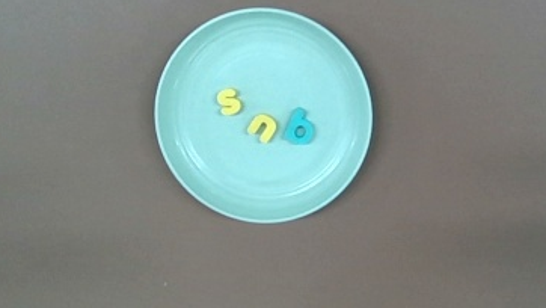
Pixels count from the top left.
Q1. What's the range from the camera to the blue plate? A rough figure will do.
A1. About 0.54m from the camera.

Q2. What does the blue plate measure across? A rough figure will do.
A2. Roughly 0.20m.

